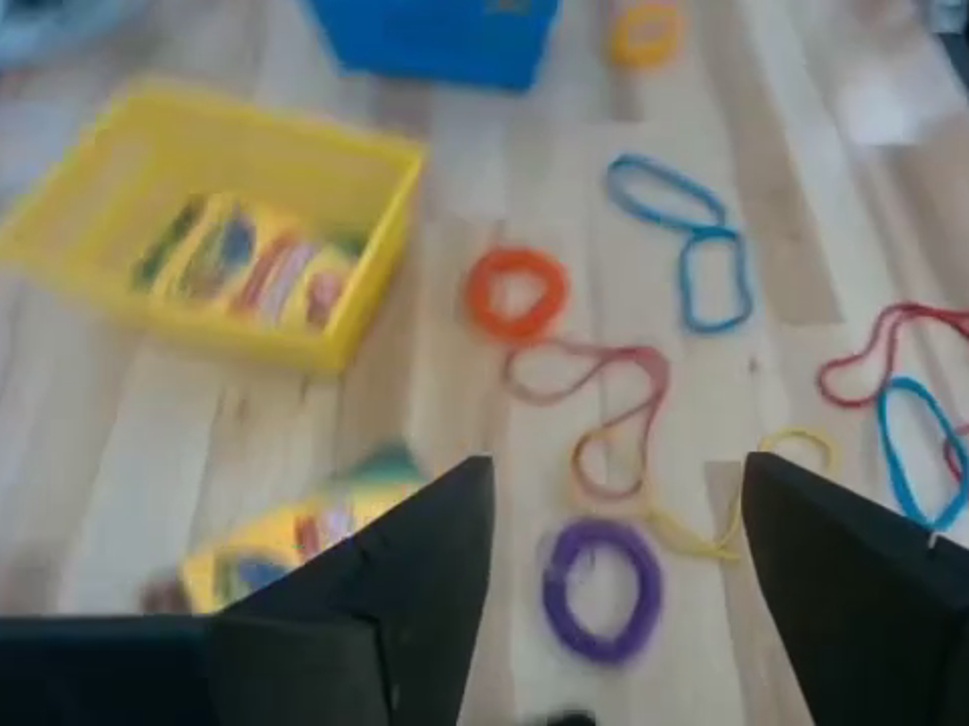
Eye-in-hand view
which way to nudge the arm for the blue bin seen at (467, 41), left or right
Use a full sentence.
Relative to the end effector, the blue bin seen at (467, 41) falls on the left.

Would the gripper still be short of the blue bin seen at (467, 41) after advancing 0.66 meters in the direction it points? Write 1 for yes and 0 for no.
0

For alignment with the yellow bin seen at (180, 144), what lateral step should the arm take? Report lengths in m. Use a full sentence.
Measured left/right from the fingertips, the yellow bin seen at (180, 144) sits 0.206 meters to the left.

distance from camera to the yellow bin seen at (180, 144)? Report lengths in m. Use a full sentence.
The distance from the camera to the yellow bin seen at (180, 144) is 0.326 meters.

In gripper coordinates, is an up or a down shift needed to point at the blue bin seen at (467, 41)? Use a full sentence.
In the gripper's frame, pointing straight at the blue bin seen at (467, 41) requires the gripper to move up.

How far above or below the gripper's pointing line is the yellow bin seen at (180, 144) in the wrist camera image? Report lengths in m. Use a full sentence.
In the end effector frame, the vertical misalignment between the approach axis and the yellow bin seen at (180, 144) is 0.051 meters up.

